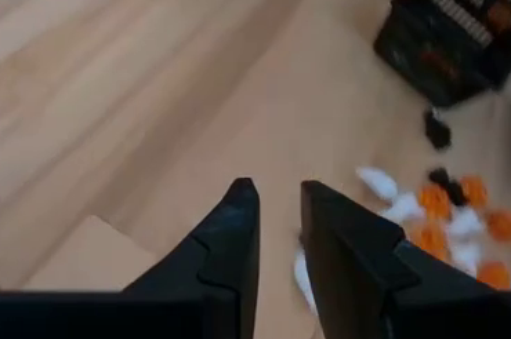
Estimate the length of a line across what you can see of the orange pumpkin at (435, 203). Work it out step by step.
True span ≈ 2.7 cm
Edge pixels: (435, 183), (435, 219)
Span in the image = 219 - 183 = 36 px
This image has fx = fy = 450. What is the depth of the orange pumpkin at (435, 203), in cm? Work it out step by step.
Depth = focal length × true span / span in the image = 450 × 2.7 / 36 = 33.8 cm
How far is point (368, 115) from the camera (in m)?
0.349
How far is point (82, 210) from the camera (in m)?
0.230
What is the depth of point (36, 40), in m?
0.273
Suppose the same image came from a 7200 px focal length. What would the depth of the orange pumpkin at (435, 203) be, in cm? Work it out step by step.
Depth = focal length × true span / span in the image = 7200 × 2.7 / 36 = 540.0 cm
